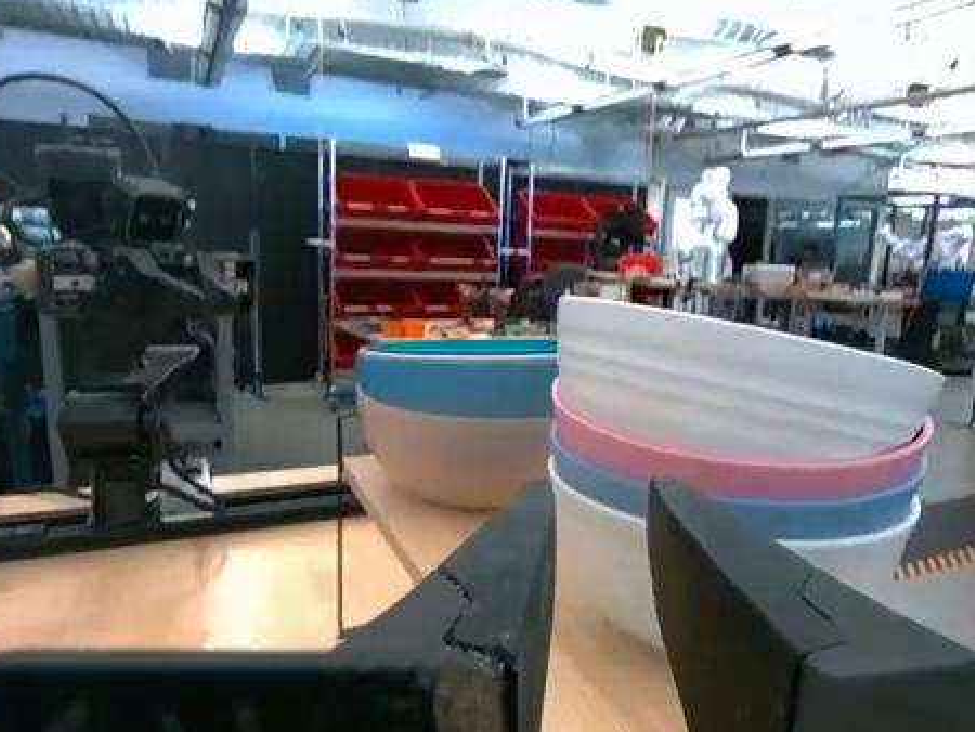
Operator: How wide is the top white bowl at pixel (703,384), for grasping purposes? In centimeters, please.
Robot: 4.0 cm
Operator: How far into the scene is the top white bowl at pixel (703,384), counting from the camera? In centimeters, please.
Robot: 21.4 cm
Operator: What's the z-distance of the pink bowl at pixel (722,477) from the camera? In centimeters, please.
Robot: 21.5 cm
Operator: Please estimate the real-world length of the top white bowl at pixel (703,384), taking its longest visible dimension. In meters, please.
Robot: 0.122 m
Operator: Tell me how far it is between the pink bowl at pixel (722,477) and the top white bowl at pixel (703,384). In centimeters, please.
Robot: 2.9 cm
